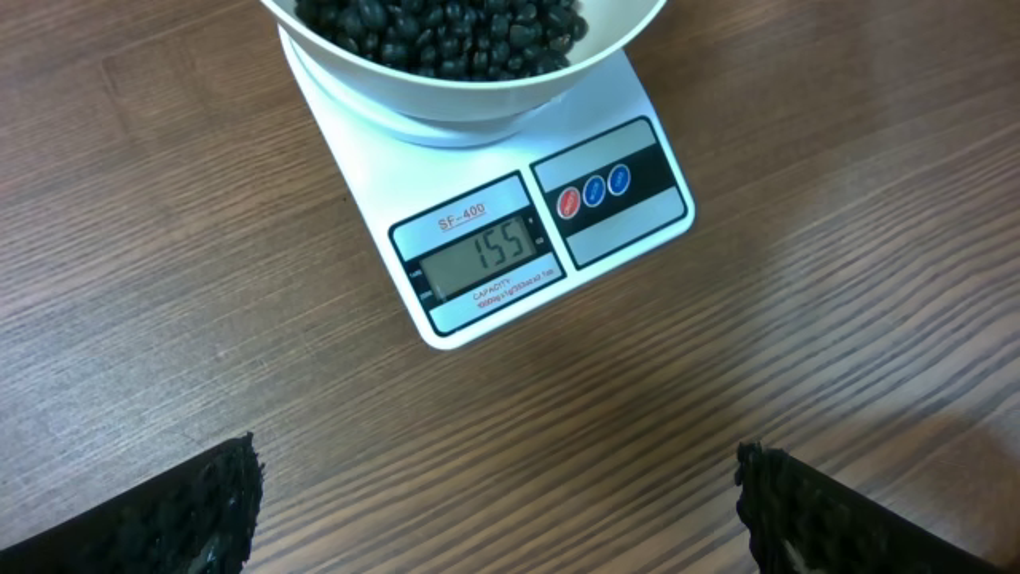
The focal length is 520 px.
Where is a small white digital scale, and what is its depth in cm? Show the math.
Position in the image: (507, 217)
Edge pixels: (354, 196), (628, 64)
Span in the image = sqrt((628 - 354)**2 + (196 - 64)**2) = 304 px
Actual span ~ 14.9 cm
Depth = focal length * actual span / span in the image = 520 * 14.9 / 304 = 25.5 cm
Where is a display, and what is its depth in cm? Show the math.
Position in the image: (498, 247)
Edge pixels: (429, 281), (526, 233)
Span in the image = sqrt((526 - 429)**2 + (281 - 233)**2) = 108 px
Actual span ~ 5.1 cm
Depth = focal length * actual span / span in the image = 520 * 5.1 / 108 = 24.6 cm
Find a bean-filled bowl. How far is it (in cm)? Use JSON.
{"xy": [455, 61], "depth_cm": 20.7}
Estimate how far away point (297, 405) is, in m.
0.237
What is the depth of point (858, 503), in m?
0.071
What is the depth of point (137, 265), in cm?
23.1
